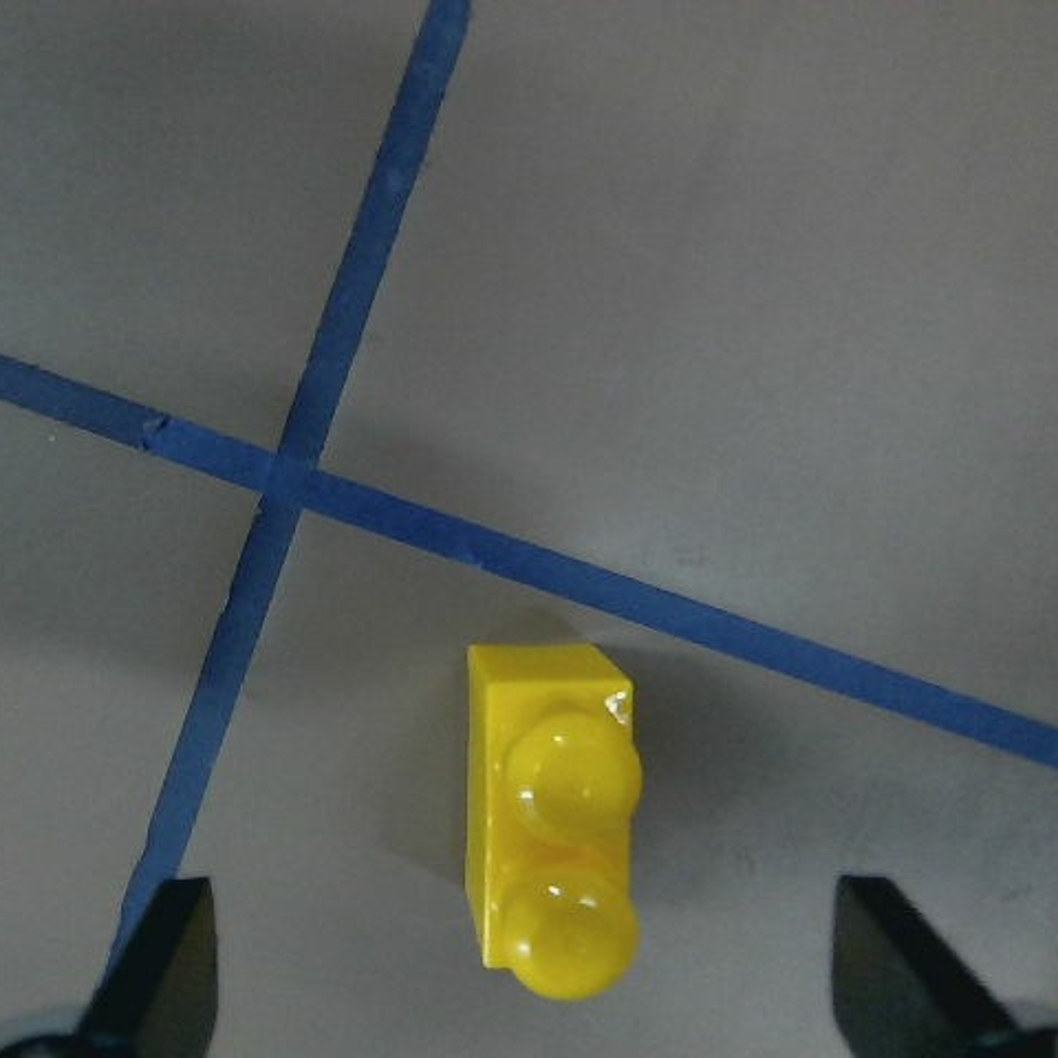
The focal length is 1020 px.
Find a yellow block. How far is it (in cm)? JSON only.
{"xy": [556, 765], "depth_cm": 19.6}
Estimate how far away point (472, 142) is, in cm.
23.7
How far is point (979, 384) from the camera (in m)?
0.250
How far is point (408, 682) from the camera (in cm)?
24.8
